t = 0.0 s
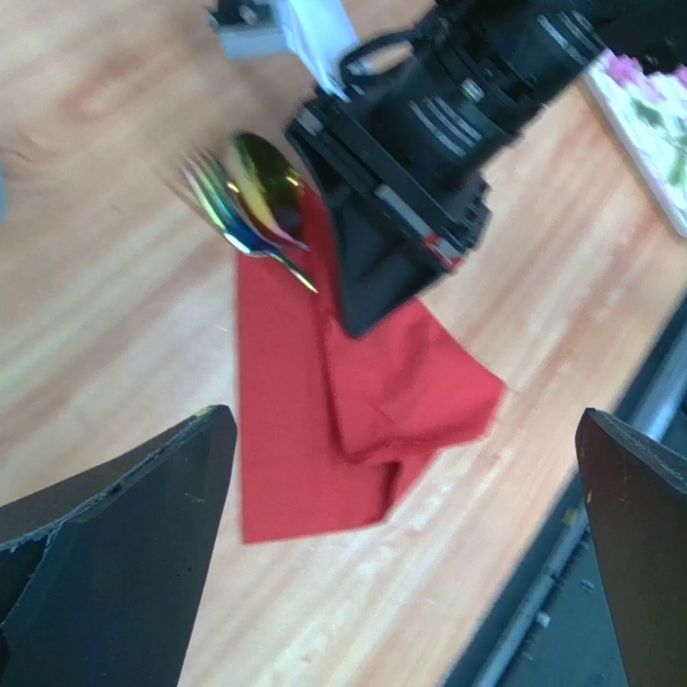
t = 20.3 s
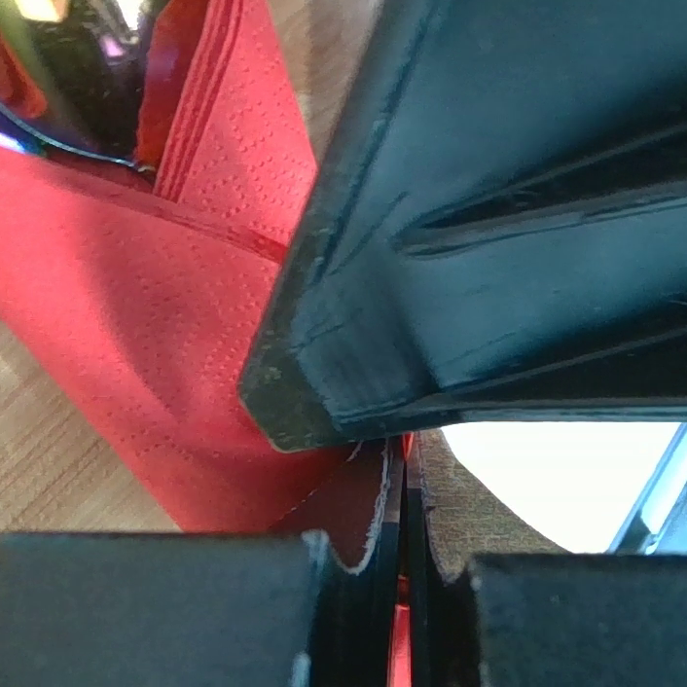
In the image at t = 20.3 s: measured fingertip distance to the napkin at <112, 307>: 3.0 inches
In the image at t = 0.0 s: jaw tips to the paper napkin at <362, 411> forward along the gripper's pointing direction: 4.8 inches
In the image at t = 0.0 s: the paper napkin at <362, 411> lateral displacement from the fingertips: 1.0 inches to the left
